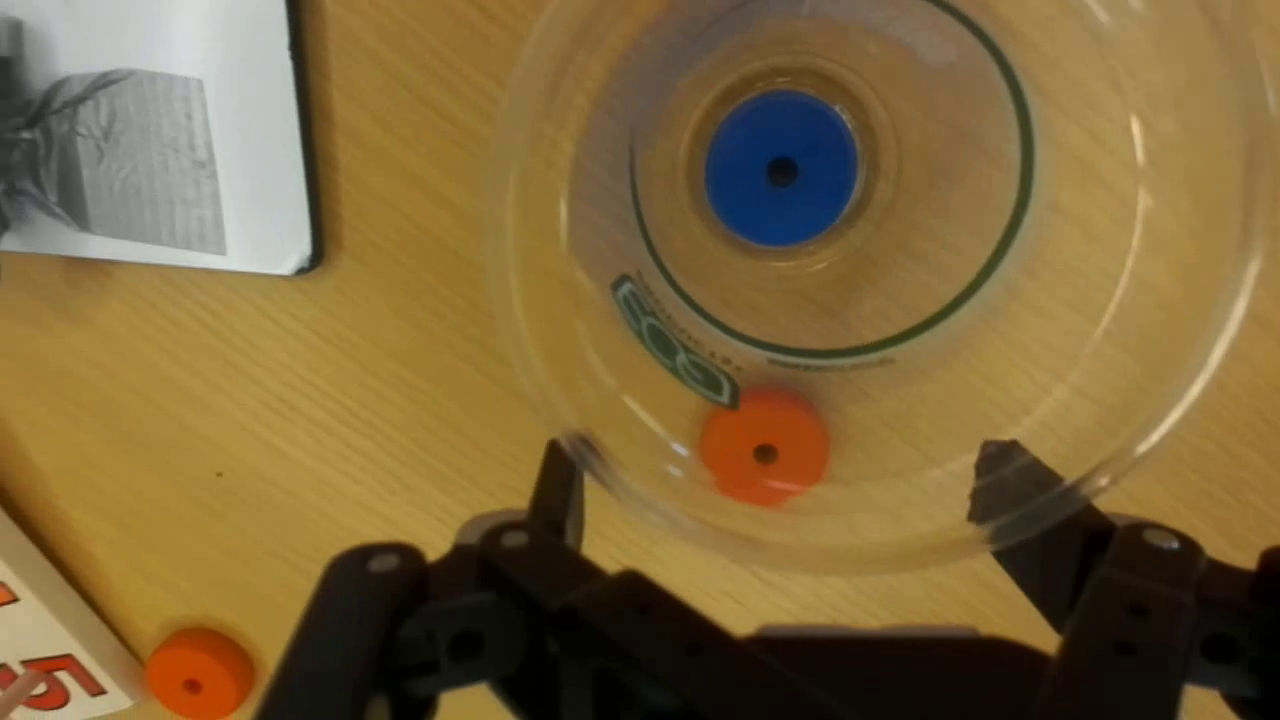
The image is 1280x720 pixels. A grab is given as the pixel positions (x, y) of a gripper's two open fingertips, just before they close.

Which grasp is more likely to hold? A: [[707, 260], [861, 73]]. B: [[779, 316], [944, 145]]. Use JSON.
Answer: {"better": "A", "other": "slips"}

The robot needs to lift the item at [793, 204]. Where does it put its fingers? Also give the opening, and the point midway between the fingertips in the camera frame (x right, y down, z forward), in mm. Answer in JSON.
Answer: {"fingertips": [[677, 236], [886, 100]], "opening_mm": 62, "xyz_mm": [35, -50, 191]}

